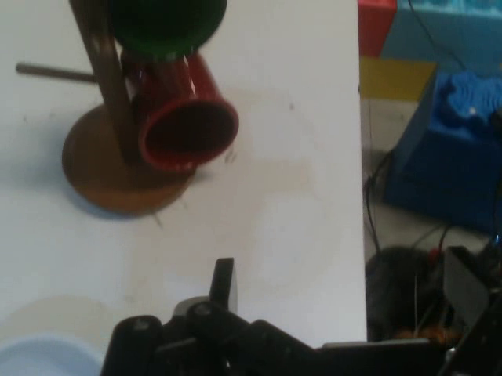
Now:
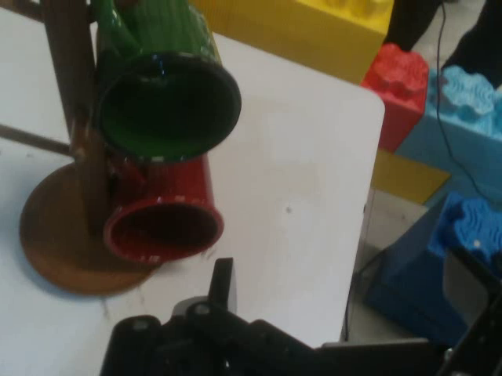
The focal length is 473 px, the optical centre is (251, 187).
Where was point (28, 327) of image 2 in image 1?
[97, 248]
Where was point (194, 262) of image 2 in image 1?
[221, 168]
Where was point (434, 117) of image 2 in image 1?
[408, 8]
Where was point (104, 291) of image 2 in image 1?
[153, 206]
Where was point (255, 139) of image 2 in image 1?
[245, 54]
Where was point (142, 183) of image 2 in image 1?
[160, 92]
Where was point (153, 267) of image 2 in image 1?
[189, 175]
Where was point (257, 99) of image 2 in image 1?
[237, 19]
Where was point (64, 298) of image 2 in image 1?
[120, 219]
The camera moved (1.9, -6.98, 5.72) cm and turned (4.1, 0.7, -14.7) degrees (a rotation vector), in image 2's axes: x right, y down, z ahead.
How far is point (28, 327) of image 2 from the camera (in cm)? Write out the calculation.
In image 1: (97, 248)
Lens distortion: small
Without the rotation = (97, 248) rotated by (-4.1, -0.7, 14.7) degrees = (74, 240)
Parallax in y = 240 − 327 = -87 px
Pixels from centre = 240 − 187 = 53 px
Depth = (focal length × move down − pixels from centre × move ahead) ÷ parallax = (473 × (-6.98) − 53 × 5.72) ÷ (-87) = (-3301.54 − 303.16) ÷ (-87) = -3604.7 ÷ (-87) = 41.4 cm
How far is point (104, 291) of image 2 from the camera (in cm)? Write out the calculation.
In image 1: (153, 206)
Lens distortion: small
Without the rotation = (153, 206) rotated by (-4.1, -0.7, 14.7) degrees = (141, 213)
Parallax in y = 213 − 291 = -78 px
Pixels from centre = 213 − 187 = 26 px
Depth = (focal length × move down − pixels from centre × move ahead) ÷ parallax = (473 × (-6.98) − 26 × 5.72) ÷ (-78) = (-3301.54 − 148.72) ÷ (-78) = -3450.26 ÷ (-78) = 44.2 cm
